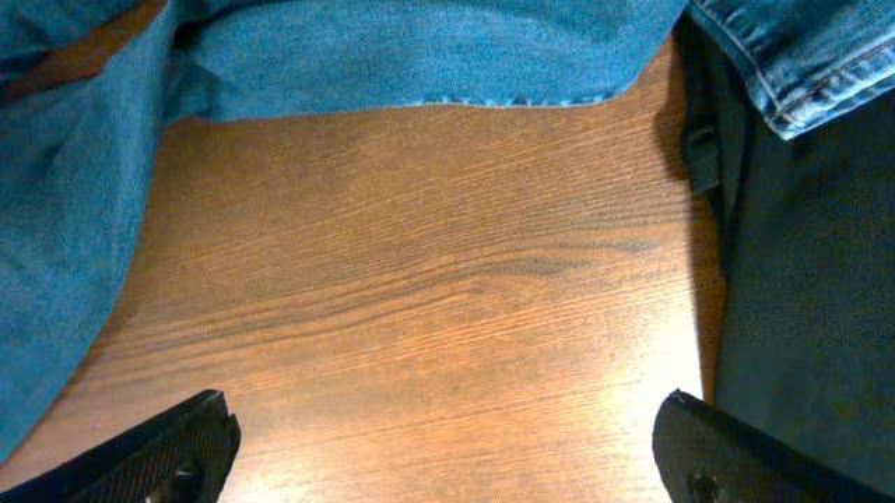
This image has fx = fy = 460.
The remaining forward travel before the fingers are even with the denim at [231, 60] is 19.4 centimeters.
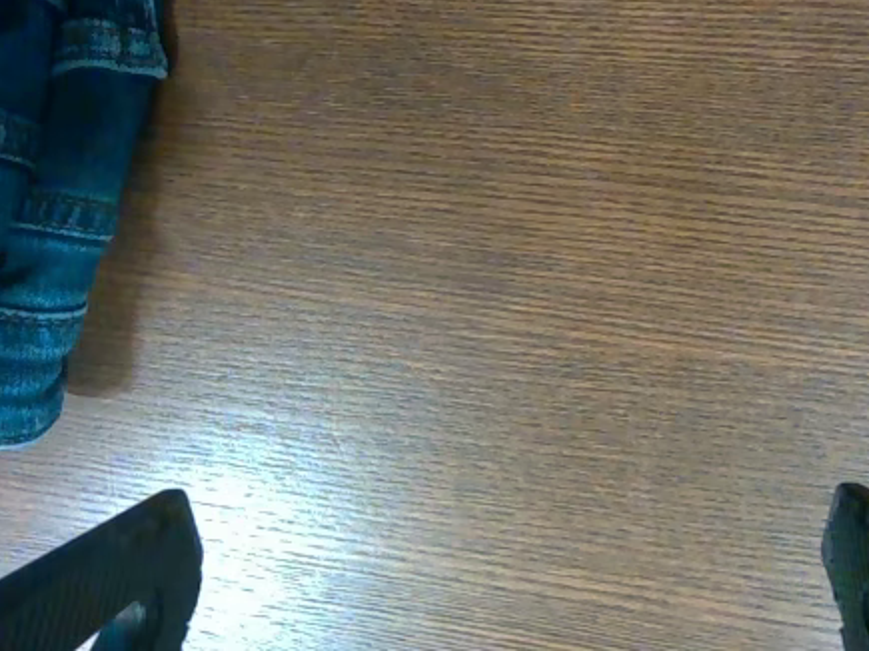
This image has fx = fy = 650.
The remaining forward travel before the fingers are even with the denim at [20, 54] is 9.8 centimeters.
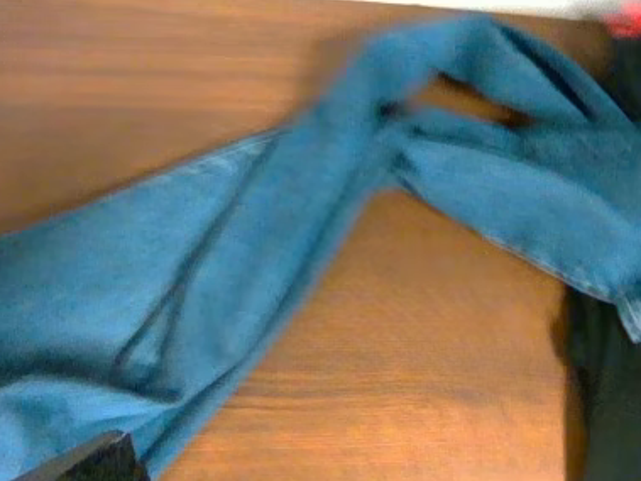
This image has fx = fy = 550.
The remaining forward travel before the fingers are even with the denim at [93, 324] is 28.0 centimeters.
